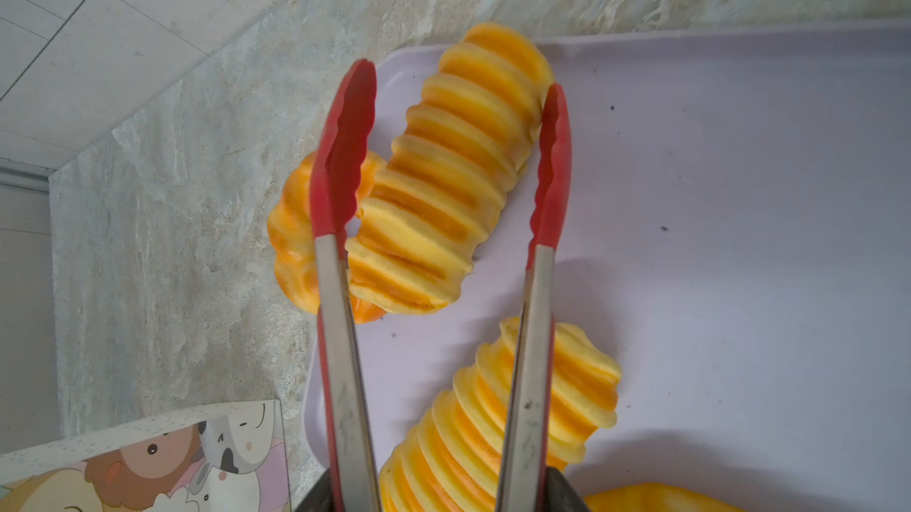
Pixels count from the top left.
Which half of the picture (right or left) would you mask so that the part of the lilac tray at (751,257) disappears? Return JSON.
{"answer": "right"}

With pixel columns counted from the left edge, is the lilac tray at (751,257)'s column minus the centre column negative or positive? Return JSON.
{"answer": "positive"}

